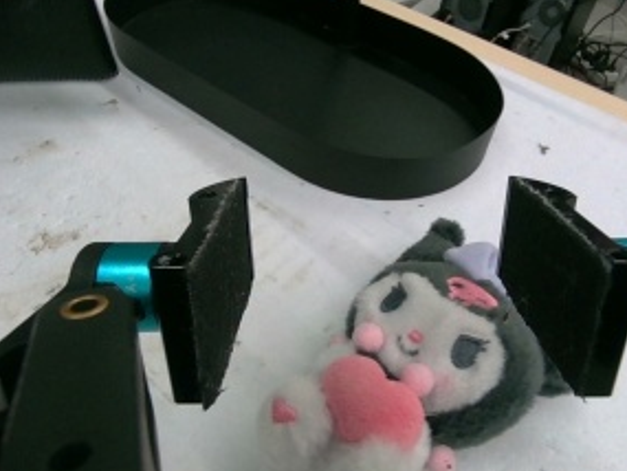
Locate any tray and estimate the distance from the camera (centimetres).
x=313, y=75, 34.2 centimetres
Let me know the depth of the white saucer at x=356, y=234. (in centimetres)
Can't see any white saucer.
What is the distance between the camera and the spot at pixel x=361, y=247? (in centimetres)
About 23.7 centimetres.
The spot at pixel x=40, y=111 is how far from the camera? (in centimetres)
About 29.9 centimetres.
